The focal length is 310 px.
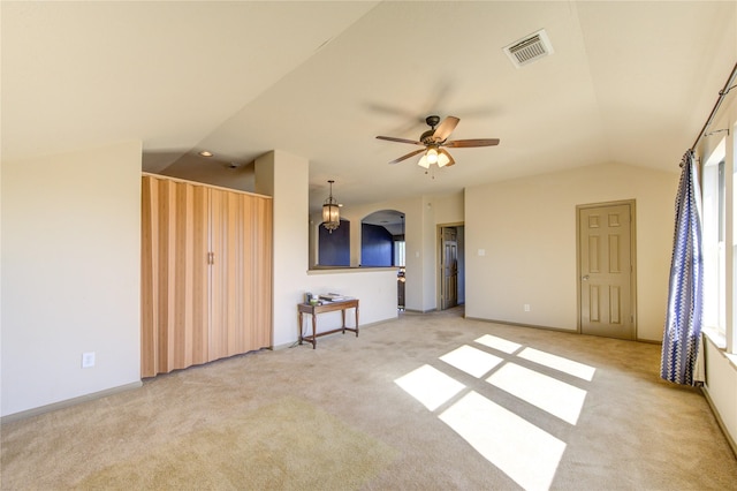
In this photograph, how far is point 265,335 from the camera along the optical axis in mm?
4039

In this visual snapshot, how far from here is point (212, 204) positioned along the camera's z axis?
140 inches

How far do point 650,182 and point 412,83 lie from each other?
4062 millimetres

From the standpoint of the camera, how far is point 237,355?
378 centimetres

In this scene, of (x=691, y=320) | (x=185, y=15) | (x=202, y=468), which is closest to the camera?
(x=185, y=15)

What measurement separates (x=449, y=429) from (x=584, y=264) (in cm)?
408

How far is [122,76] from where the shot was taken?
1828mm

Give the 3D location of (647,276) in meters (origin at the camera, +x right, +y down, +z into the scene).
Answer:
(3.94, 0.43, 4.41)

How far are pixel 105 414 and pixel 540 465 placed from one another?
307 centimetres

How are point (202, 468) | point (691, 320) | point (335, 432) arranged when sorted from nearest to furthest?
point (202, 468) → point (335, 432) → point (691, 320)

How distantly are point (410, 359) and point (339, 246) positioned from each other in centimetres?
748

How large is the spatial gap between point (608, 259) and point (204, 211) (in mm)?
5657

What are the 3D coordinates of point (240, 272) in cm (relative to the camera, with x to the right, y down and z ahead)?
(-156, 33, 381)

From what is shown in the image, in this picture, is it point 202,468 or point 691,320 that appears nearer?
point 202,468

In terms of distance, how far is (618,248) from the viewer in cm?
468

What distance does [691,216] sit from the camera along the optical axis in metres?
2.75

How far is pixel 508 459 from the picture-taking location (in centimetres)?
185

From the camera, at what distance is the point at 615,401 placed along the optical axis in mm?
2586

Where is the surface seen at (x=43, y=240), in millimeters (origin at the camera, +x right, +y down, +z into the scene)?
(-2532, -40, 2434)

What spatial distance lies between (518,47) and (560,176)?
11.9 feet

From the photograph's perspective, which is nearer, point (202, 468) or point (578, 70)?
point (202, 468)

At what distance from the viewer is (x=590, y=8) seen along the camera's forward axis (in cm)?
181
